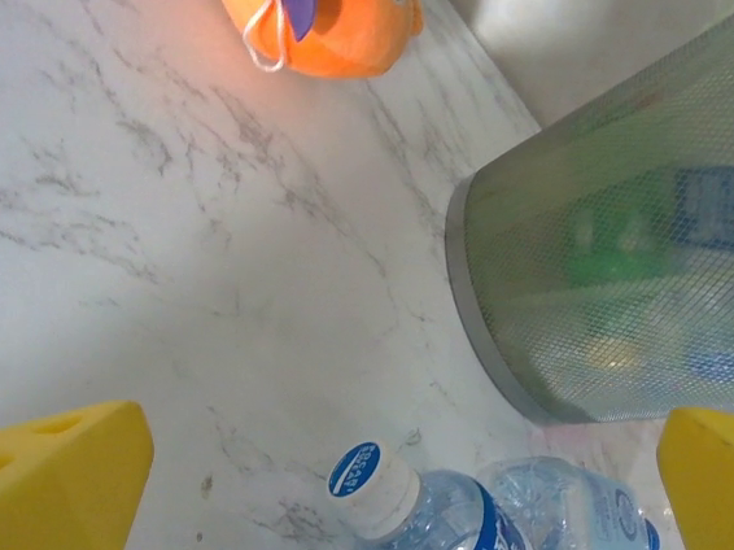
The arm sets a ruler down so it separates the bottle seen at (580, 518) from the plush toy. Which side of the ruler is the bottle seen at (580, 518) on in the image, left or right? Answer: right
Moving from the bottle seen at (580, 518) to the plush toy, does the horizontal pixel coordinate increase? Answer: no
